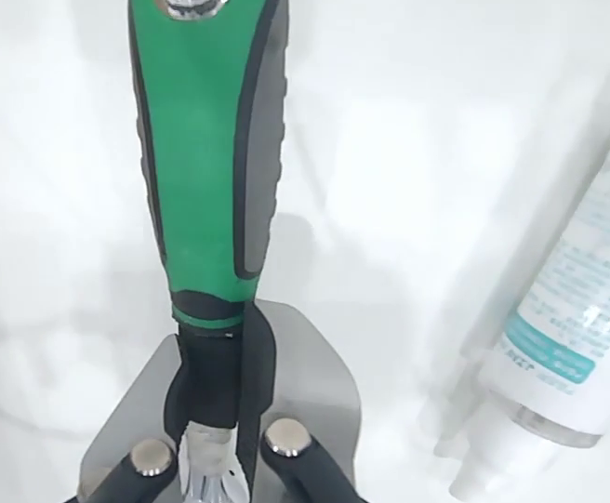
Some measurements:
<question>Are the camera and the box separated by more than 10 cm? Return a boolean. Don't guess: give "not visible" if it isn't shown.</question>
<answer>not visible</answer>
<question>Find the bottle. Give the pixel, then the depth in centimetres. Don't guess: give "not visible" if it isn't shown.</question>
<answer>(593, 274), 12 cm</answer>
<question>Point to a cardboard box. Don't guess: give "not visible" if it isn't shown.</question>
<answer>not visible</answer>
